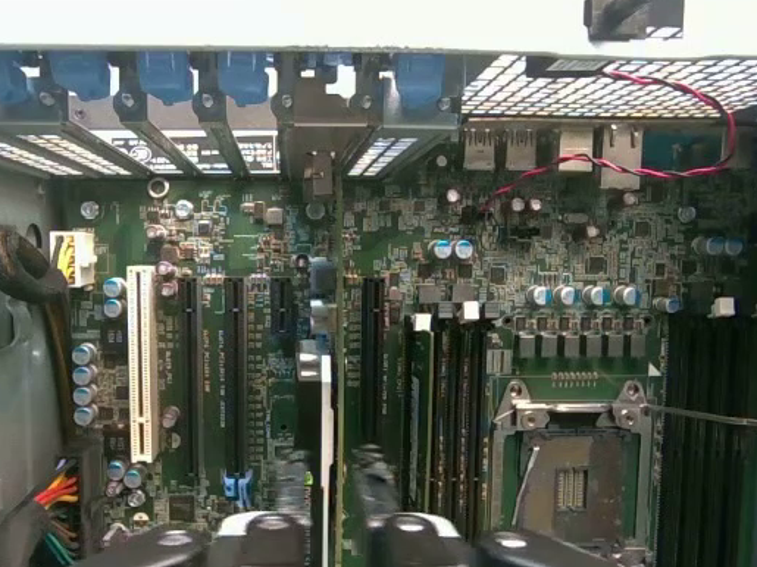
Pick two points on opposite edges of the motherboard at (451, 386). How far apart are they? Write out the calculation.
True size ≈ 27.4 cm
Edges: (77, 422), (671, 365)
Size in pixels = √((671 − 77)² + (422 − 365)²) = 597 px
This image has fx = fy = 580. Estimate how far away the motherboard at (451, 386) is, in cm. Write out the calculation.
Depth = focal length × true size / size in pixels = 580 × 27.4 / 597 = 26.6 cm
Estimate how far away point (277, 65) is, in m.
0.146
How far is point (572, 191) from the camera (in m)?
0.260
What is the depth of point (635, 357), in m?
0.268
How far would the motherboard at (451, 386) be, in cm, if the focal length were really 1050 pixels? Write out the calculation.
Depth = focal length × true size / size in pixels = 1050 × 27.4 / 597 = 48.2 cm
